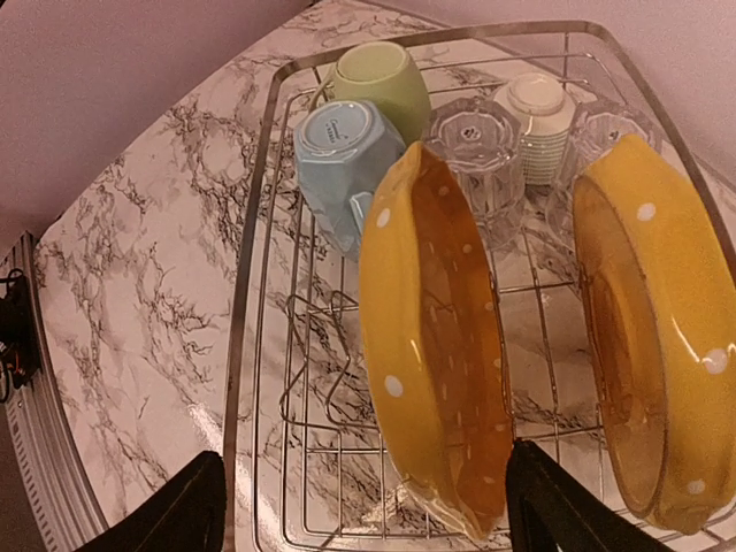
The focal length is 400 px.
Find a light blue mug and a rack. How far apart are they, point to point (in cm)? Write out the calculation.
Light blue mug: pixel (349, 144), depth ≈ 22.6 cm
Rack: pixel (323, 474), depth ≈ 27.8 cm
Gap in the image plane ≈ 23.2 cm
Depth gap = 27.8 - 22.6 = 5.2 cm
Total distance = √(gap in the image plane² + depth gap²) = √(23.2² + 5.2²) = 23.8 cm
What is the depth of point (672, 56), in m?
0.26
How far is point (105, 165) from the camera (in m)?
0.56
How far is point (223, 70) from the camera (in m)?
0.57
